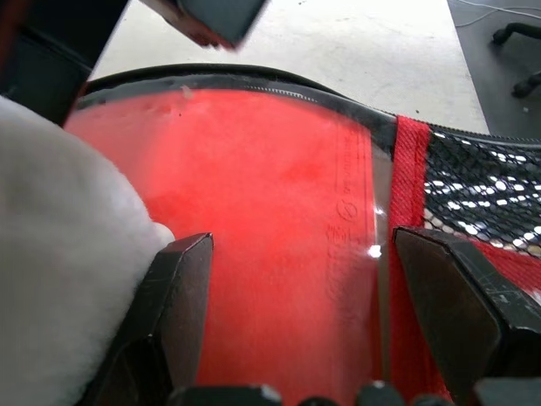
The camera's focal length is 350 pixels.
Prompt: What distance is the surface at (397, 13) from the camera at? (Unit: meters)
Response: 0.202 m

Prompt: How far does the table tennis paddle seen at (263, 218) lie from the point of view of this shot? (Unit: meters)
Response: 0.116 m

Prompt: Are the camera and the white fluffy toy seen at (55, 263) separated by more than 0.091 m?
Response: no

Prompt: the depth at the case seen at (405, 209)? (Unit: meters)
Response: 0.111 m

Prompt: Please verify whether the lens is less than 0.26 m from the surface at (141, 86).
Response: yes

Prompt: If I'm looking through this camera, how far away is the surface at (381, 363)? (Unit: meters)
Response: 0.091 m

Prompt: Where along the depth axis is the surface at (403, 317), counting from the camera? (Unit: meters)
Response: 0.092 m

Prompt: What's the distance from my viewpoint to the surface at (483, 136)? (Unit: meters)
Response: 0.118 m

